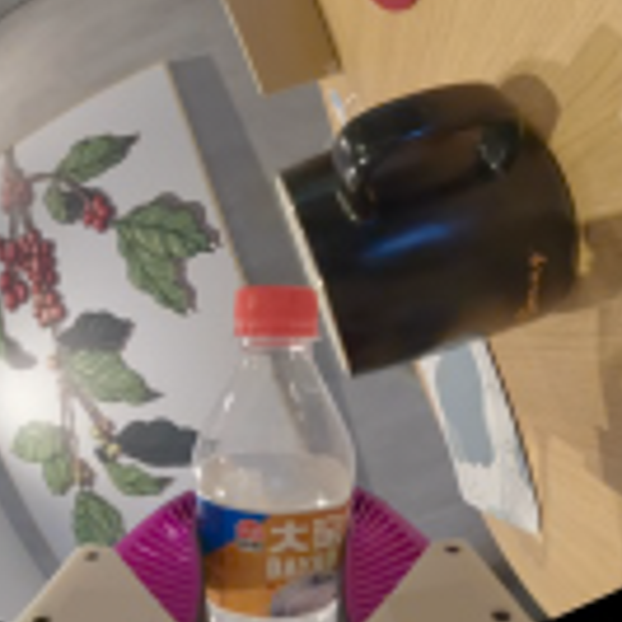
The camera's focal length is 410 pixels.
depth to the black mug near <441, 212>	13.5 cm
spatial distance the point at <175, 72> to the small cardboard box near <287, 30>	119.9 cm
larger camera distance the small cardboard box near <287, 30> or the point at <100, 166>	The point at <100, 166>
